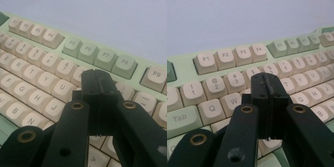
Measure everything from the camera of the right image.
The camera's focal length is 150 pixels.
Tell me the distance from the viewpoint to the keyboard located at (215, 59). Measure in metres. The keyboard located at (215, 59) is at a depth of 0.141 metres.
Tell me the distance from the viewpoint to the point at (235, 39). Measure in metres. The point at (235, 39) is at a depth of 0.219 metres.
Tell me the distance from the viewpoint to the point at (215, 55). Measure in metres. The point at (215, 55) is at a depth of 0.141 metres.
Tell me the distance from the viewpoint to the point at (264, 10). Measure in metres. The point at (264, 10) is at a depth of 0.286 metres.
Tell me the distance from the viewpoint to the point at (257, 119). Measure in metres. The point at (257, 119) is at a depth of 0.064 metres.
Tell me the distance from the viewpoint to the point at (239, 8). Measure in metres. The point at (239, 8) is at a depth of 0.270 metres.
